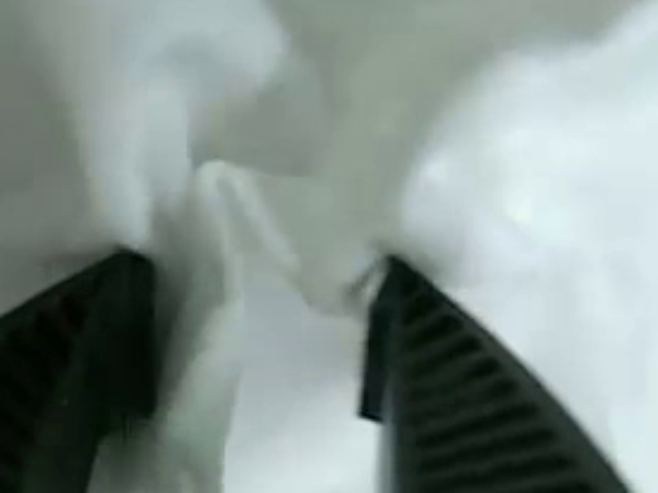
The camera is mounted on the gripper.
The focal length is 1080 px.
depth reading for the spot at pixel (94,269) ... 13 centimeters
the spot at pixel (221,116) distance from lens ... 15 centimeters
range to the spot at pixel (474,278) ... 15 centimeters
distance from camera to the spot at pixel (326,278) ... 14 centimeters
